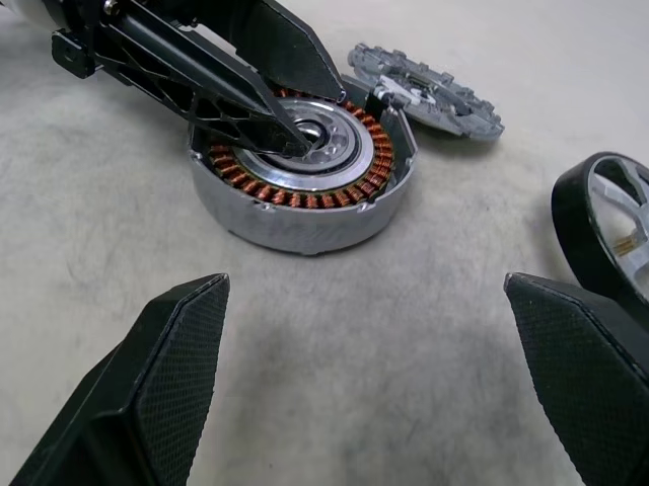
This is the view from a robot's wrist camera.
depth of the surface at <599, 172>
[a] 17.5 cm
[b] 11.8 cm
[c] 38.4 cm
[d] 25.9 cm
[a]
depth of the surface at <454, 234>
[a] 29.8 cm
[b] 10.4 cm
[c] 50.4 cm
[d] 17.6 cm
[d]
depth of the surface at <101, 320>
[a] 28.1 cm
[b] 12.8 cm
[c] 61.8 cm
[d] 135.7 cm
[b]
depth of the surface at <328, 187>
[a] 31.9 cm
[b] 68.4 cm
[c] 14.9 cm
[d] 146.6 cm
[c]
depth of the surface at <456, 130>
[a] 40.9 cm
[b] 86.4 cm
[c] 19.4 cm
[c]
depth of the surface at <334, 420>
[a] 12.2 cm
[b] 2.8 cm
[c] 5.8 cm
[a]
